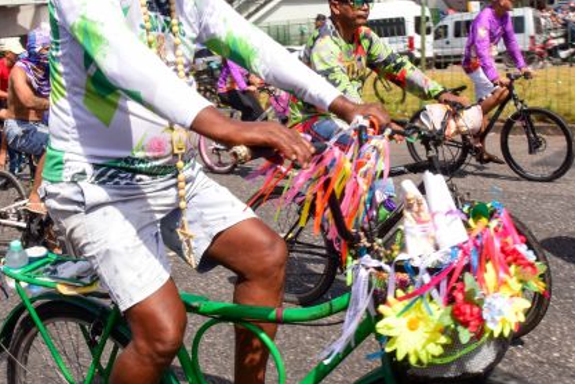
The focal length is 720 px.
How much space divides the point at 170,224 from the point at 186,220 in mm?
98

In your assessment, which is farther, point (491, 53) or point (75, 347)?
point (491, 53)

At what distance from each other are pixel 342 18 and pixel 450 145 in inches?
59.1

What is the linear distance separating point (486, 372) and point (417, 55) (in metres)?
17.4

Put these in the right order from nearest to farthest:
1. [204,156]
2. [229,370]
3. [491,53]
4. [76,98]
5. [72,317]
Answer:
[76,98], [72,317], [229,370], [491,53], [204,156]

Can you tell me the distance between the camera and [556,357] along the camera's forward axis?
385 cm

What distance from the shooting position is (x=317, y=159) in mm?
2549

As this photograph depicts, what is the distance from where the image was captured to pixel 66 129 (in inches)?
92.2

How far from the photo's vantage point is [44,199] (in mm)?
2392

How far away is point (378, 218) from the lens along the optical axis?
390 centimetres

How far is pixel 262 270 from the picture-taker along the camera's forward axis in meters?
2.51

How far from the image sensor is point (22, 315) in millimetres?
2851

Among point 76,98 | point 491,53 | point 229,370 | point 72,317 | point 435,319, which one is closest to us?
point 435,319

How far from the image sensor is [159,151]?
94.9 inches

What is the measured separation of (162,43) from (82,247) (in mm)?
734

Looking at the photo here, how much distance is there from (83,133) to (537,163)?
668cm

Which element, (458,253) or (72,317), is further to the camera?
(72,317)

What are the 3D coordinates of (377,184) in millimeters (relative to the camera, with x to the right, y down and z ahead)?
(364, -35, 2983)

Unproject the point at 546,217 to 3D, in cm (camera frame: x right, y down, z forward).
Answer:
(219, 20, 631)

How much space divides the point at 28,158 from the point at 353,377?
13.5 feet

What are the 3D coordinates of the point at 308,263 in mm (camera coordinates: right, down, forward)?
(126, 444, 4637)

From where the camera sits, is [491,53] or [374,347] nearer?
[374,347]

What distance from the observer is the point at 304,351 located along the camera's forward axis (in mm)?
4017
